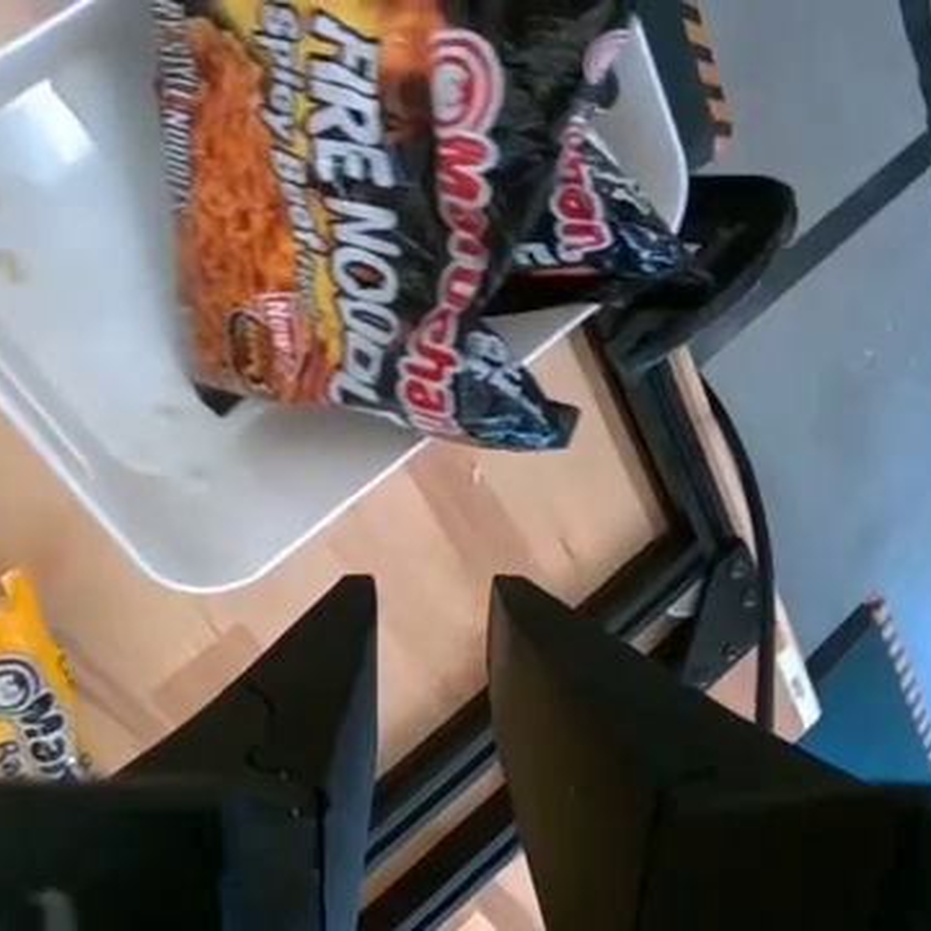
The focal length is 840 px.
### For this frame, decide whether the end effector is aligned with the black packet at (373, 210) to within 2 cm.
No.

### Along the gripper's pointing direction, how far is the fingertip plane from the black packet at (373, 210)? Report lengths in cm.
10.8 cm.

